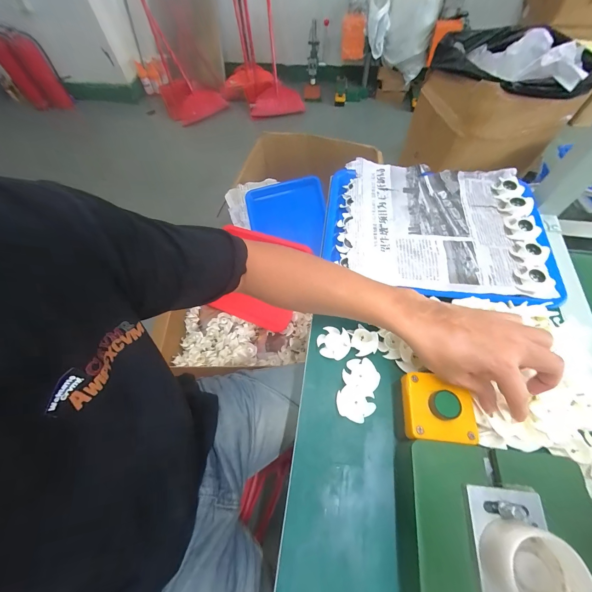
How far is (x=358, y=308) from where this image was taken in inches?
11.34

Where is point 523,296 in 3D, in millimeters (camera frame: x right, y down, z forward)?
(309, 1, 382)

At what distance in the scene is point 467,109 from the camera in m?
1.107

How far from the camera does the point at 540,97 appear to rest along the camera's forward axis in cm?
101.7

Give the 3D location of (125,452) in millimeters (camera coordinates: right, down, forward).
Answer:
(-190, 174, 313)

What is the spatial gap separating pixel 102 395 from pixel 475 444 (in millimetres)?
382

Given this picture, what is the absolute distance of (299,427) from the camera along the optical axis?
34.9 centimetres

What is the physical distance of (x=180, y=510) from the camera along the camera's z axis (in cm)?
35.4

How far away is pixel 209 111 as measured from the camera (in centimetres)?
217.2

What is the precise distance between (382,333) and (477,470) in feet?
0.553

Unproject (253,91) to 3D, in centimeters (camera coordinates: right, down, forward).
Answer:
(-30.0, -145.5, 200.3)

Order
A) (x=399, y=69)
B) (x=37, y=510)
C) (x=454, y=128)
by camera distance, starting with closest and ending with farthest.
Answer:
1. (x=37, y=510)
2. (x=454, y=128)
3. (x=399, y=69)

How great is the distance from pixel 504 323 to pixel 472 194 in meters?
0.300

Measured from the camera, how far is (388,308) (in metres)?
0.274

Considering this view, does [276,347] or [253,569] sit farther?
[276,347]

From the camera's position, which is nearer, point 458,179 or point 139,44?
point 458,179

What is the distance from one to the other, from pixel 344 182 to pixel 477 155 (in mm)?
1051

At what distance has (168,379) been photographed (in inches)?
12.71

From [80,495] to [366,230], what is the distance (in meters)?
0.483

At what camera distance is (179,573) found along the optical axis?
0.379 m

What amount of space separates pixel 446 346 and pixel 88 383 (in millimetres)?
310

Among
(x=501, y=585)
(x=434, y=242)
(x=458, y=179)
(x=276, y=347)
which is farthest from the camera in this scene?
(x=276, y=347)
